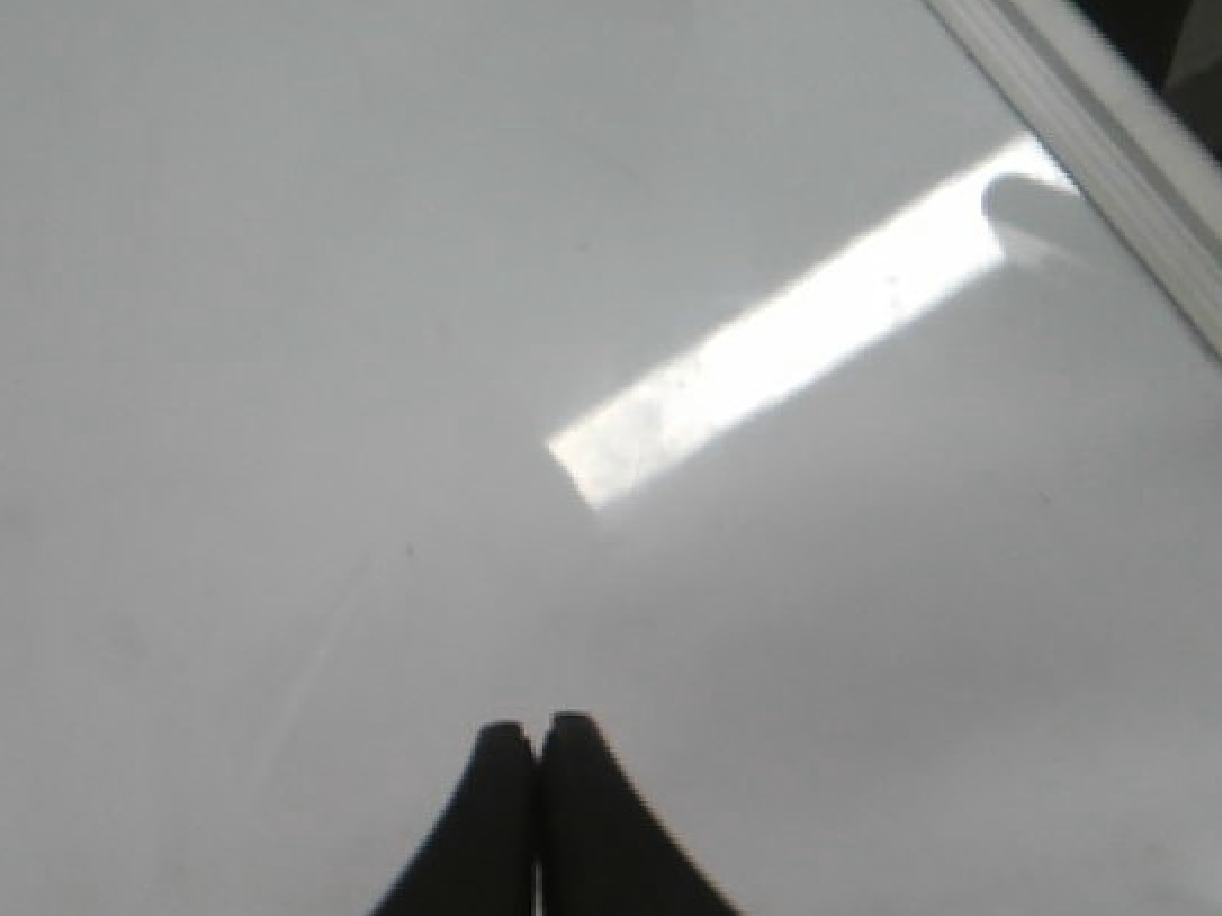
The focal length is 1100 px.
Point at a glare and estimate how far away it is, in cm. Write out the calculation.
Pixel: (800, 345)
Opposite edges: (573, 483), (1057, 167)
Span in pixels = sqrt((1057 - 573)**2 + (483 - 167)**2) = 578 px
Real span ~ 12.4 cm
Distance from the camera = focal length * real span / span in pixels = 1100 * 12.4 / 578 = 23.6 cm
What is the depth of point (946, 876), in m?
0.215
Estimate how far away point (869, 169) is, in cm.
24.9
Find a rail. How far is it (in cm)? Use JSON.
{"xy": [1130, 142], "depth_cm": 22.9}
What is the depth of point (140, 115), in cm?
34.0
